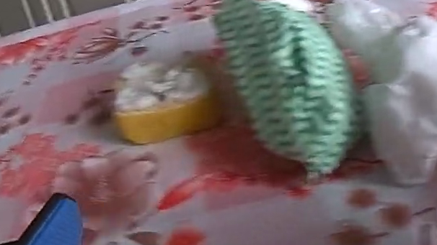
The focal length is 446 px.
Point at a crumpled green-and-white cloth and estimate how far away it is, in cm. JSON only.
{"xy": [289, 80], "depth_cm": 21.1}
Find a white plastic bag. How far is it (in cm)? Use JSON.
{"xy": [436, 91], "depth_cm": 19.1}
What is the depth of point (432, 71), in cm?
19.4
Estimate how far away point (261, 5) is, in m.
0.24
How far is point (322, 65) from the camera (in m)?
0.22
